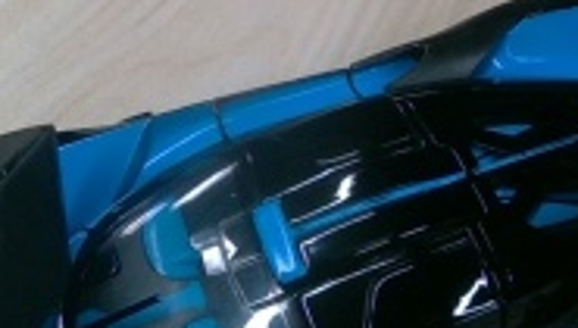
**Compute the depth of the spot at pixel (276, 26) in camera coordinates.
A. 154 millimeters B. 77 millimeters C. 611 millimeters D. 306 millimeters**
A. 154 millimeters

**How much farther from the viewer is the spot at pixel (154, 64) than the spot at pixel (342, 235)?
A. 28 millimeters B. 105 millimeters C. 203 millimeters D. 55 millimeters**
D. 55 millimeters

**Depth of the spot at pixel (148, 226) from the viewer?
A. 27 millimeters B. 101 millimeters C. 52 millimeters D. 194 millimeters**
B. 101 millimeters

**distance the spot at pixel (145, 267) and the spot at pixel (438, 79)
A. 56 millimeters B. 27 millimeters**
A. 56 millimeters

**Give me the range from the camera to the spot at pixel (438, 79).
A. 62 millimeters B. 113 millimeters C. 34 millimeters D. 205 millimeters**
B. 113 millimeters

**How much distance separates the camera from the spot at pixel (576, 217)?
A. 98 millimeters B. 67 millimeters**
A. 98 millimeters

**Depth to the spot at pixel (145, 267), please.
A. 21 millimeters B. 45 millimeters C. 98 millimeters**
C. 98 millimeters

